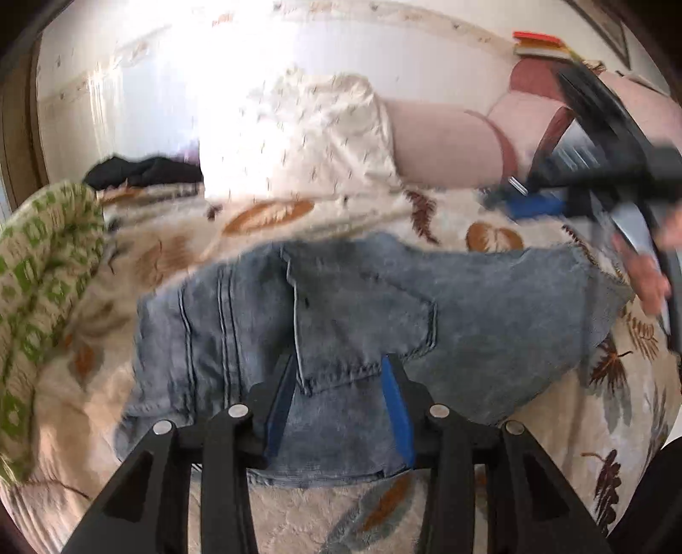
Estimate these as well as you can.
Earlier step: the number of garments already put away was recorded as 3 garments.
<question>What margin of depth does the white pillow seen at (x=307, y=141) have over the jeans seen at (x=383, y=315)? Measure in inches. Leave out the unit.</question>
<answer>8.1</answer>
<question>between pixel (x=493, y=454) and pixel (x=524, y=227) which is further from camera</question>
<answer>pixel (x=524, y=227)</answer>
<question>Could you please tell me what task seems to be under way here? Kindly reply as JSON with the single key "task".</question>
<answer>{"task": "folding clothing on a bed"}</answer>
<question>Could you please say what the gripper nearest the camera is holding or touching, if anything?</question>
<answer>The gripper nearest the camera doesn't appear to be holding anything.</answer>
<question>How far would I have to move to get from the jeans seen at (x=383, y=315) to pixel (x=537, y=367) in a straight line? Measure in inches. Leave out the unit.</question>
<answer>5.7</answer>
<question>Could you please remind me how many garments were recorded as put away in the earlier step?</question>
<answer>3 garments</answer>
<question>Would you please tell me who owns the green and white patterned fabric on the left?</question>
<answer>Sorry, the photo can't show that.</answer>
<question>how far is the white pillow seen at (x=307, y=141) from pixel (x=198, y=428) in real life
Measure in inches. Leave out the unit.</question>
<answer>17.9</answer>
